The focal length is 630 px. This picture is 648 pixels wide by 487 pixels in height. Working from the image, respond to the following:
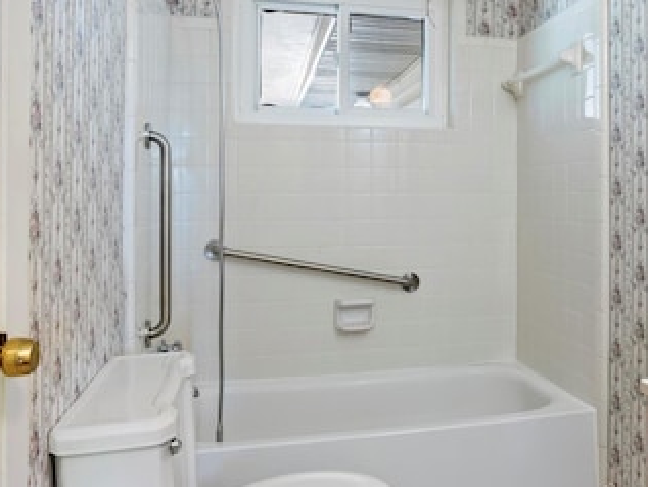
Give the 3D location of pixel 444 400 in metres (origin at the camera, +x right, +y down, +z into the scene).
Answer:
(0.57, 0.73, 2.97)

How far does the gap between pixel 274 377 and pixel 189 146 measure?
1.09 m

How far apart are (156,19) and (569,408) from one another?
7.05ft

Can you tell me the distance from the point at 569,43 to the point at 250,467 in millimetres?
1991

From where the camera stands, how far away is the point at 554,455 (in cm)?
230

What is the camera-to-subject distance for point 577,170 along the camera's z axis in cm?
239

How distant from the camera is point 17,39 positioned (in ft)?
3.49

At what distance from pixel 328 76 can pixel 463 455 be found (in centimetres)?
181

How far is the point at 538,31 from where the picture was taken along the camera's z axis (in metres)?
2.73

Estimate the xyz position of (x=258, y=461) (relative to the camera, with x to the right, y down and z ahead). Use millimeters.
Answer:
(-195, 716, 2262)

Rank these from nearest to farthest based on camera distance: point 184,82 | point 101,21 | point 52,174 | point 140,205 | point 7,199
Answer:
point 7,199 < point 52,174 < point 101,21 < point 140,205 < point 184,82

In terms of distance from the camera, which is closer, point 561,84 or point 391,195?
point 561,84

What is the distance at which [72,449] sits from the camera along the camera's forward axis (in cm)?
136

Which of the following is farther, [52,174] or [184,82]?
[184,82]

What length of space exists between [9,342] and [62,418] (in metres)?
0.59

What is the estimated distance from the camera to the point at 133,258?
215 cm

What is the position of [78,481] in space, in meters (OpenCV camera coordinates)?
(-0.45, 0.45, 1.39)

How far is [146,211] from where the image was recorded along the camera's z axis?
235cm

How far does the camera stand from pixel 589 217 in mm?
2312

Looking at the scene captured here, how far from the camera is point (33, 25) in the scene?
1.19m

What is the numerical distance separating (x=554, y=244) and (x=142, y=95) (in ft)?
5.61

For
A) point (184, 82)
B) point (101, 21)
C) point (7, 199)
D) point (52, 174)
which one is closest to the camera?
point (7, 199)
